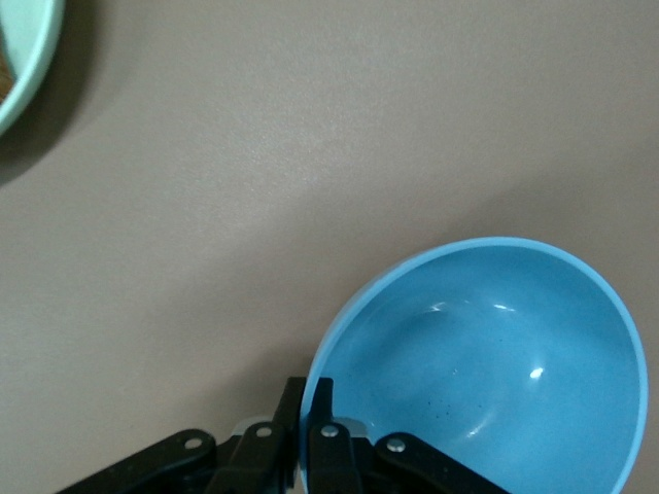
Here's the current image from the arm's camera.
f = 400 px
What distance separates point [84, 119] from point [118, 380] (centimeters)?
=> 12.7 cm
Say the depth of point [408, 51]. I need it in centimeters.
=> 18.2 cm
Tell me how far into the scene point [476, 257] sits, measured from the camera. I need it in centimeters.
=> 15.6 cm
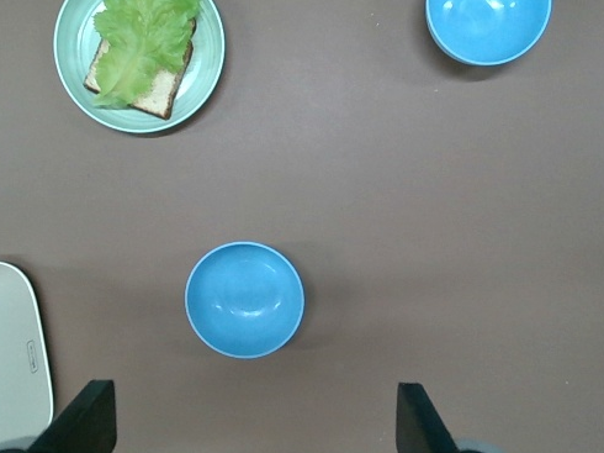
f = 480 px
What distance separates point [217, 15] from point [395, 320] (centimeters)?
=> 42.0 cm
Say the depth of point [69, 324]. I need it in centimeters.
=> 59.6 cm
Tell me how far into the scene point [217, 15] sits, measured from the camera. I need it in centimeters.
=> 53.9 cm
